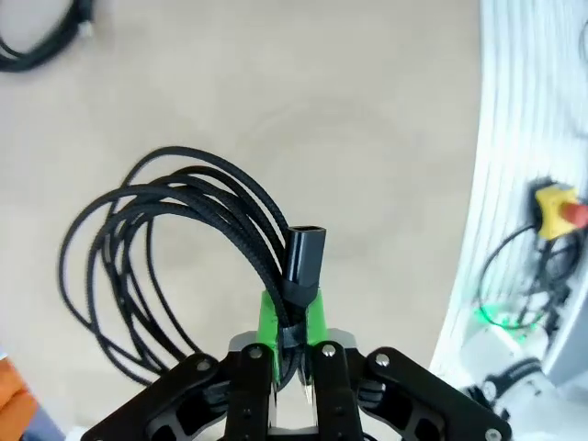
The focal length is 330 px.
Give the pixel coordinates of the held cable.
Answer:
(261, 250)

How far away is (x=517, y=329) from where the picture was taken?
512 millimetres

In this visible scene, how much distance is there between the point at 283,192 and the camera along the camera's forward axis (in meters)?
0.28

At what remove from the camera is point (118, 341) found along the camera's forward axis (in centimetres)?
32.4

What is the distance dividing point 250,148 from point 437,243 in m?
0.20

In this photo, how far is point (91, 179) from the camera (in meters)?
0.25

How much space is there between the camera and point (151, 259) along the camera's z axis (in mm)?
287

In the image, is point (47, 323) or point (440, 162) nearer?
point (440, 162)

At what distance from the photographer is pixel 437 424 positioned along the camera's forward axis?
7.5 centimetres

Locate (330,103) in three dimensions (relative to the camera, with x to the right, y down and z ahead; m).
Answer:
(0.029, -0.097, 0.250)

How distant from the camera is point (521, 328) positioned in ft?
1.68

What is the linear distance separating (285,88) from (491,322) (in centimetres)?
56.0

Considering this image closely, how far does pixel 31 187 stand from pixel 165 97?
0.16 metres

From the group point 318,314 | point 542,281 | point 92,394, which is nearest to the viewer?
point 318,314

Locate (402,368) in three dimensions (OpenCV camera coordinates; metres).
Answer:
(0.034, 0.045, 0.094)

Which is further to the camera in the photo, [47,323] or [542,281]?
[542,281]

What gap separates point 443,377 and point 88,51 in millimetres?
797

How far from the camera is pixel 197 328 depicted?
0.32 meters
